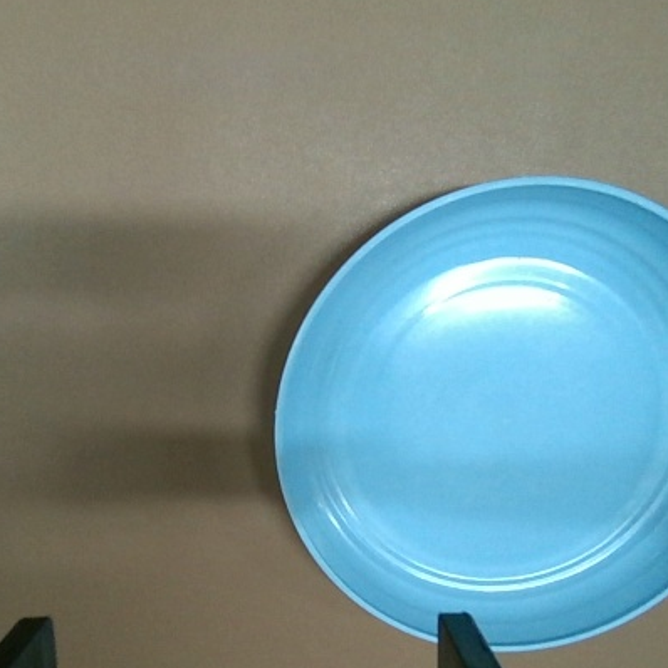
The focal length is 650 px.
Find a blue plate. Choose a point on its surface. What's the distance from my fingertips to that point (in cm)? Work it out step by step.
Where the fingertips would meet: at (247, 623), depth: about 16.4 cm
Blue plate: at (524, 410), depth: about 27.6 cm
Forward = object depth - fingertip depth = 27.6 - 16.4 = 11.2 cm
Right of the fingertips: about 11.0 cm
Down from the fingertips: about -5.0 cm
Distance = sqrt(forward^2 + right^2 + down^2) = sqrt(11.2^2 + 11.0^2 + (-5.0)^2) = 16.5 cm
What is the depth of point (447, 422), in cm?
27.8
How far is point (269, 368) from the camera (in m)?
0.28
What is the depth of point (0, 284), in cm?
26.8
